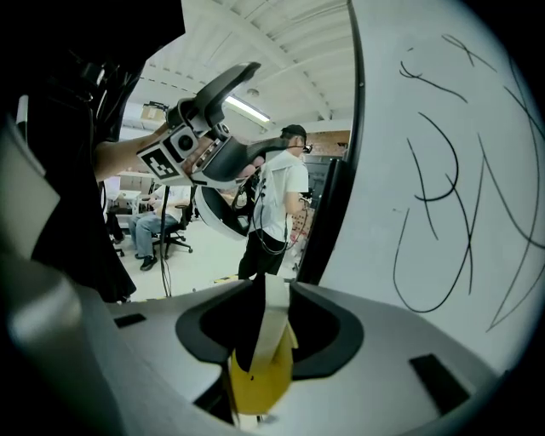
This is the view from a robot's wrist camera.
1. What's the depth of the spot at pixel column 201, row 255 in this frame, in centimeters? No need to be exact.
approx. 198 centimeters
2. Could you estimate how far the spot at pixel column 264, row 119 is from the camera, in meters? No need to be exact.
approx. 2.32 meters
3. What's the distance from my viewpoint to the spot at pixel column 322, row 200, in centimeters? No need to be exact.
approx. 14 centimeters
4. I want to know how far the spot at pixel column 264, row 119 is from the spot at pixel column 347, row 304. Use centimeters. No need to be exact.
approx. 309 centimeters
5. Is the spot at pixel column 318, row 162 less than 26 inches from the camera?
no
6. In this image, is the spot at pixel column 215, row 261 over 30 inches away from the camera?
yes
